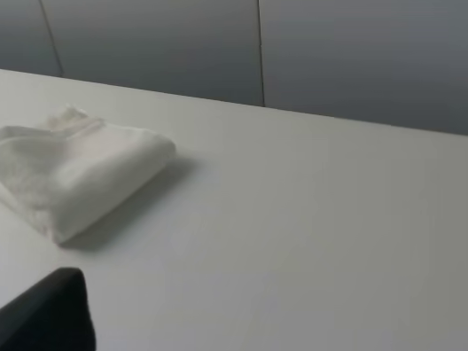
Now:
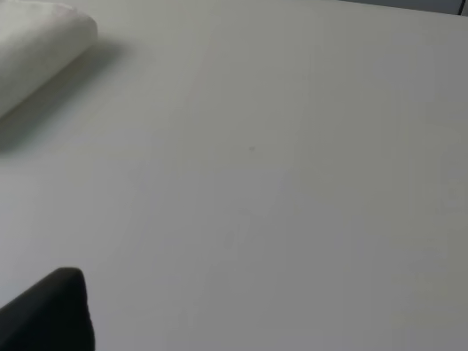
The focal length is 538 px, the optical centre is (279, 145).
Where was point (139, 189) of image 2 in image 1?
[194, 286]
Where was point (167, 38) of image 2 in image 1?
[229, 157]
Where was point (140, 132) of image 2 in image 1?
[200, 237]
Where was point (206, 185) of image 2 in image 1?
[249, 286]
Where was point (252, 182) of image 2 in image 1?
[287, 285]
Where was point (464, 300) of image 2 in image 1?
out of view
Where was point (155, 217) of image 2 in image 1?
[204, 312]
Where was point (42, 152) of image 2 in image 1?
[122, 251]
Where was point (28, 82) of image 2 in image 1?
[118, 194]
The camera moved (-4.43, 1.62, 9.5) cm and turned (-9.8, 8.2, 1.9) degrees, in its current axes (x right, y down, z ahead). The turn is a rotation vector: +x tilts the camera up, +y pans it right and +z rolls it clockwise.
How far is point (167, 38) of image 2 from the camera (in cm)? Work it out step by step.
In image 1: (229, 157)
Lens distortion: small
With the camera's turn undone = (229, 157) rotated by (9.8, -8.2, -1.9) degrees = (147, 66)
Disparity in y = 66 − 38 = 28 px
Pixels from centre = 66 − 145 = -79 px
Depth = (focal length × move down − pixels from centre × move ahead) ÷ disparity = (538 × 1.62 − (-79) × 9.5) ÷ 28 = (871.56 − (-750.5)) ÷ 28 = 1622.06 ÷ 28 = 57.9 cm
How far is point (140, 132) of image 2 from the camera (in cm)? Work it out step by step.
In image 1: (200, 237)
Lens distortion: small
With the camera's turn undone = (200, 237) rotated by (9.8, -8.2, -1.9) degrees = (122, 149)
Disparity in x = 122 − 140 = -18 px
Pixels from centre = 122 − 279 = -157 px
Depth = (focal length × move right − pixels from centre × move ahead) ÷ disparity = (538 × (-4.43) − (-157) × 9.5) ÷ (-18) = (-2383.34 − (-1491.5)) ÷ (-18) = -891.84 ÷ (-18) = 49.5 cm
